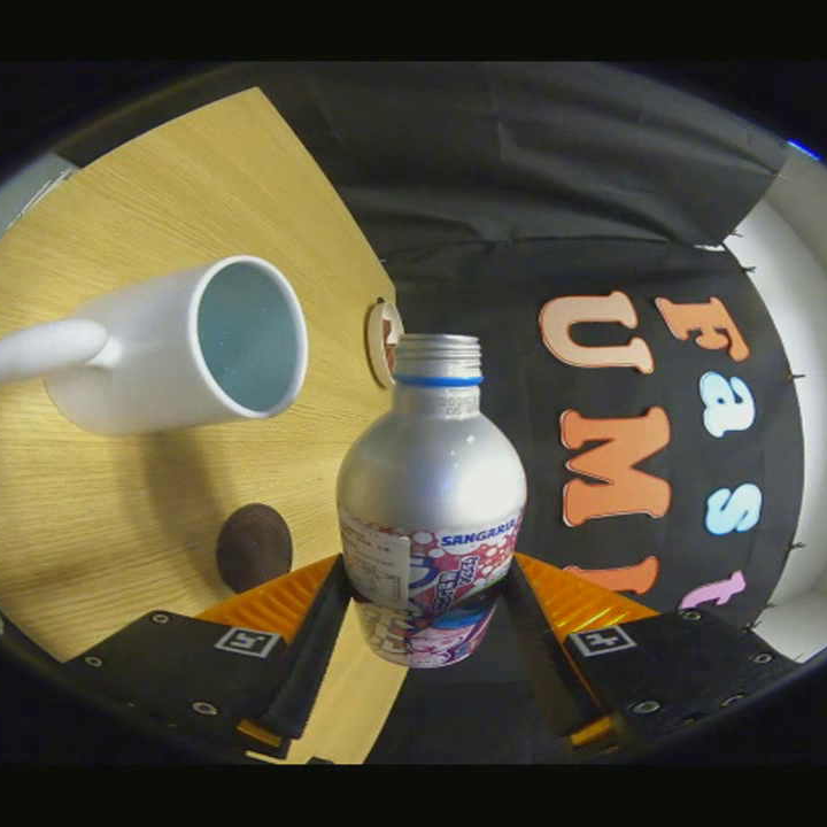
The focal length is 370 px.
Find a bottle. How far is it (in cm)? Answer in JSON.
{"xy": [430, 486], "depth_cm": 10.4}
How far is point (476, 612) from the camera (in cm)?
12.4
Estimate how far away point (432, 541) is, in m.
0.105
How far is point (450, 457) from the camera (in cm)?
10.8
